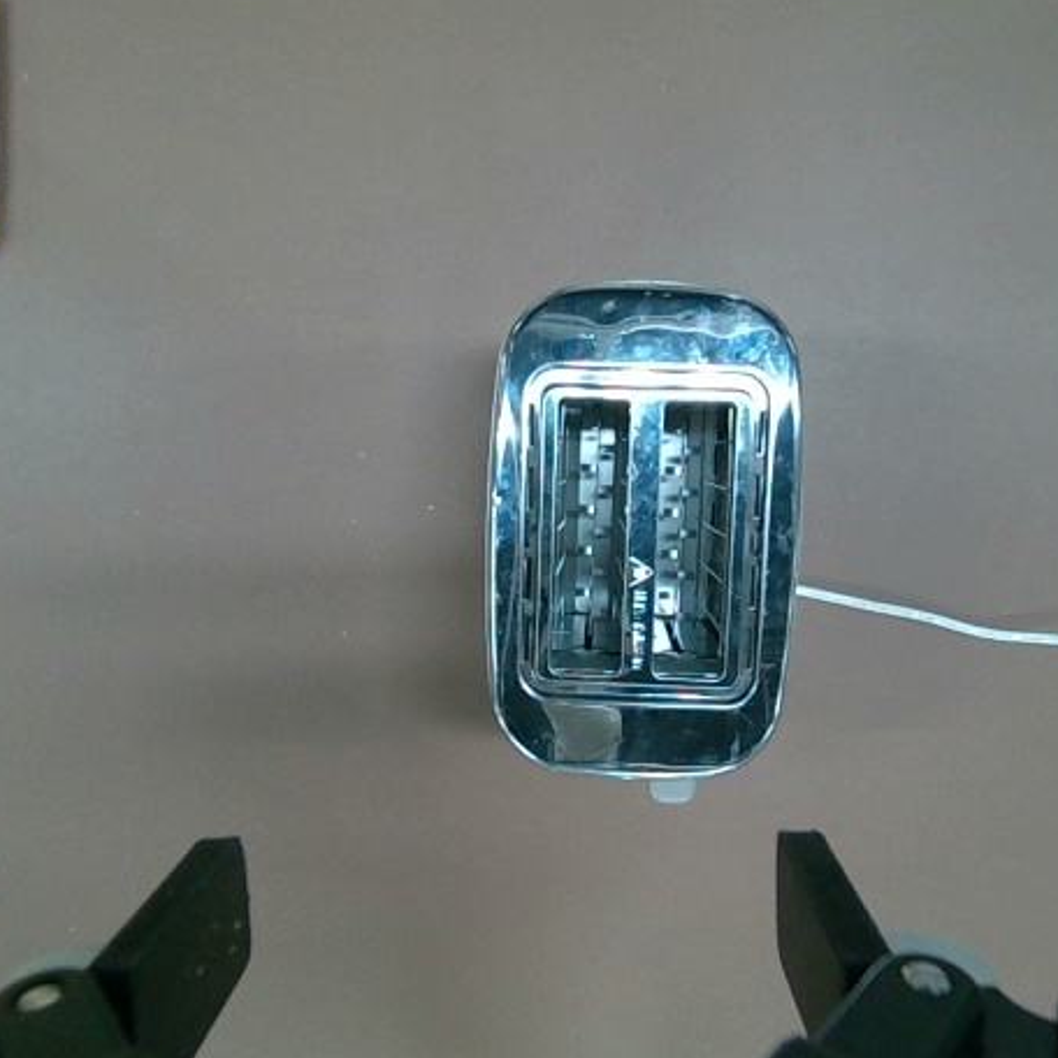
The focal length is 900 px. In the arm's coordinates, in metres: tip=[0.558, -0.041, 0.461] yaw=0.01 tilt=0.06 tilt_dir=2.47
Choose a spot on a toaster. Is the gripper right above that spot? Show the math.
Toaster: at (650, 567)
Where the gripper would land: (576, 588)
Gap right in the picture ≈ 0.039 m
Gap up in the picture ≈ 0.016 m
Picture right, in the arm's axes = (cos(yaw), sin(yaw)) = (cos(0.01), sin(0.01)) = (1.000, 0.010)
Picture up, in the arm's axes = (-sin(yaw), cos(yaw)) = (-0.010, 1.000)
Move = gap right × picture right + gap up × picture up = 0.039 × (1.000, 0.010) + 0.016 × (-0.010, 1.000) = (0.039, 0.016) m
Target = tip + move = (0.558, -0.041) + (0.039, 0.016) = (0.597, -0.025) m
Distance to move = √(0.039² + 0.016²) = 0.042 m
Lined up (within 0.02 m)? 0.042 ≥ 0.02, so no
